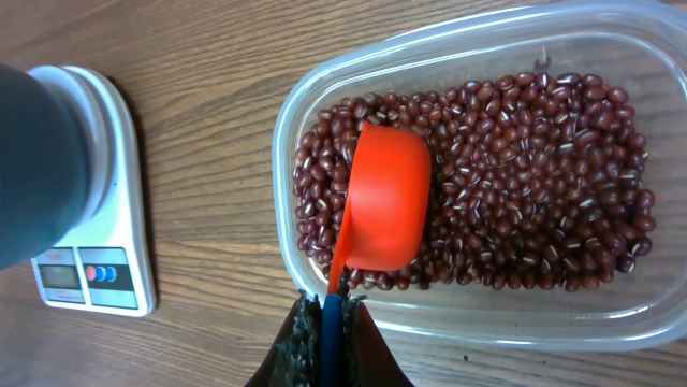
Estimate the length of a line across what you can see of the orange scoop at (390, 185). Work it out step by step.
Physical span ≈ 5.7 cm
Edge pixels: (372, 269), (402, 130)
Apparent span = √((402 − 372)² + (269 − 130)²) = 142 px
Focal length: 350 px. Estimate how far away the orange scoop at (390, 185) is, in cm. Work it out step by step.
Distance from the camera = focal length × physical span / apparent span = 350 × 5.7 / 142 = 14.0 cm
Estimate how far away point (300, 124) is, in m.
0.159
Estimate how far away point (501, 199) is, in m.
0.159
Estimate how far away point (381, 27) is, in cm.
21.2
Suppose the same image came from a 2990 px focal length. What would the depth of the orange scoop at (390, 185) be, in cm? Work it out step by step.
Distance from the camera = focal length × physical span / apparent span = 2990 × 5.7 / 142 = 120.0 cm
